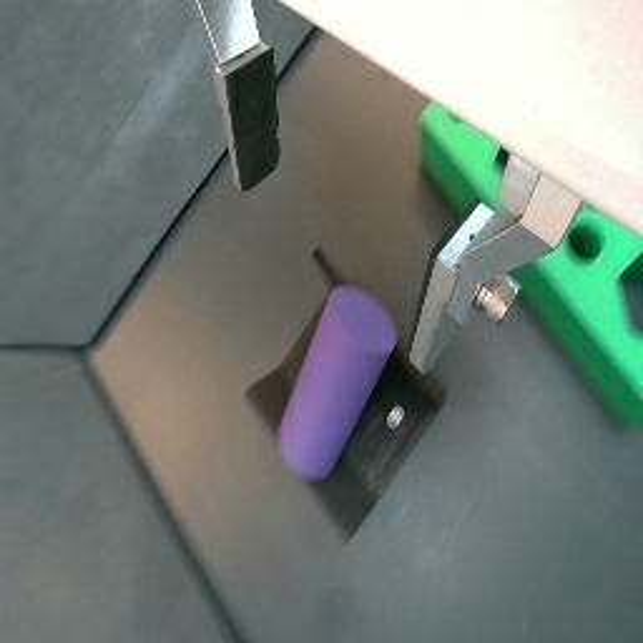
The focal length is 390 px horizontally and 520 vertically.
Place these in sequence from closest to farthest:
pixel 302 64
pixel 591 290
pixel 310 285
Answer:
pixel 591 290
pixel 310 285
pixel 302 64

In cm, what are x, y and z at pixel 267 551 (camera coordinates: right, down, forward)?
(-4.0, 14.7, 33.3)

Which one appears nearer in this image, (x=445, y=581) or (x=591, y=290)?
(x=591, y=290)

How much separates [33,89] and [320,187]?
0.881ft

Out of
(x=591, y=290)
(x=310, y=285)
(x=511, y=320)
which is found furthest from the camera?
(x=310, y=285)

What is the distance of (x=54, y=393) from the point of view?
1.263ft

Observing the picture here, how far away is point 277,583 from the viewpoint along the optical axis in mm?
326

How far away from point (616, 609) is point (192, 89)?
0.472 metres

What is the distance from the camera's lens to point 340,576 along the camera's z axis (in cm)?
31.4

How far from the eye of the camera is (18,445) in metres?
0.350

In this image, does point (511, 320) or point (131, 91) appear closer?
point (511, 320)

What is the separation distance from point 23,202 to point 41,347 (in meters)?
0.113

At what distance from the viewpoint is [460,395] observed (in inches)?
12.37

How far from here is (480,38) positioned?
7.2cm

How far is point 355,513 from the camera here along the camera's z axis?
29.5 cm

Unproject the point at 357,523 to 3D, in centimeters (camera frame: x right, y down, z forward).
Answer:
(3.2, 11.3, 29.1)

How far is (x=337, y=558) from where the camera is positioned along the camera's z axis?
0.317 meters

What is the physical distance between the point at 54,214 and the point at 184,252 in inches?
4.91

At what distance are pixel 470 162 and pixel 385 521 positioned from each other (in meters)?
0.220

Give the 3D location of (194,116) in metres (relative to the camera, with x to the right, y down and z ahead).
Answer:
(-0.120, -0.154, 0.391)

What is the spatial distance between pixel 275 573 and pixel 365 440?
114 millimetres

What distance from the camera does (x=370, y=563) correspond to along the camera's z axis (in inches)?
12.22
